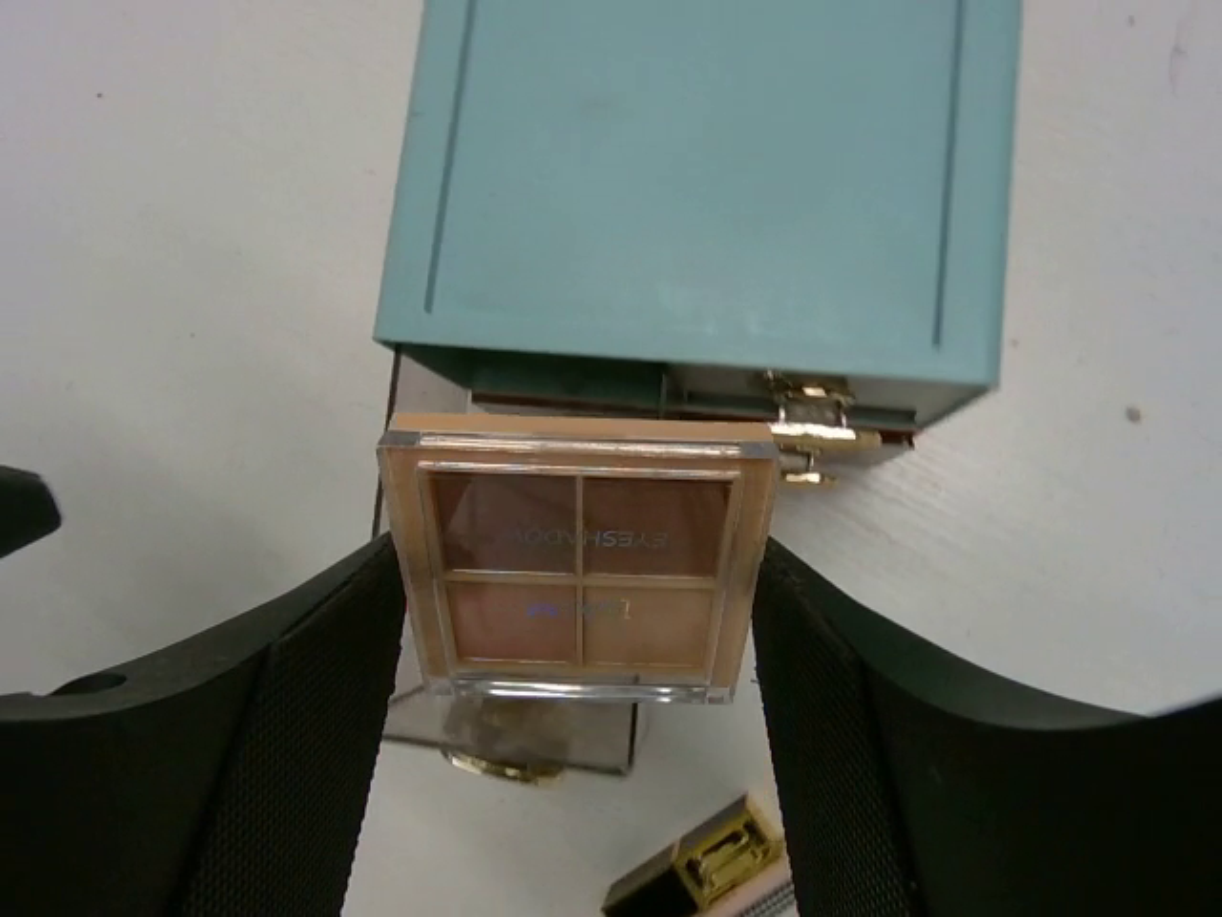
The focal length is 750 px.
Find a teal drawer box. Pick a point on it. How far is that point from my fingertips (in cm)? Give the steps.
Where the fingertips would meet: at (579, 553), depth ≈ 14.9 cm
Teal drawer box: at (697, 191), depth ≈ 19.8 cm
Ahead = object depth - fingertip depth = 19.8 - 14.9 = 4.9 cm
Right of the fingertips ≈ 2.9 cm
Down from the fingertips ≈ -9.0 cm
Total distance = sqrt(ahead^2 + right^2 + down^2) = sqrt(4.9^2 + 2.9^2 + (-9.0)^2) = 10.6 cm
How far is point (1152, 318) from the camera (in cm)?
31.1
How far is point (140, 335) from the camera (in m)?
0.388
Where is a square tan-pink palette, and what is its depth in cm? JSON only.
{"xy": [577, 560], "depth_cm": 14.1}
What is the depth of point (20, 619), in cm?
38.0
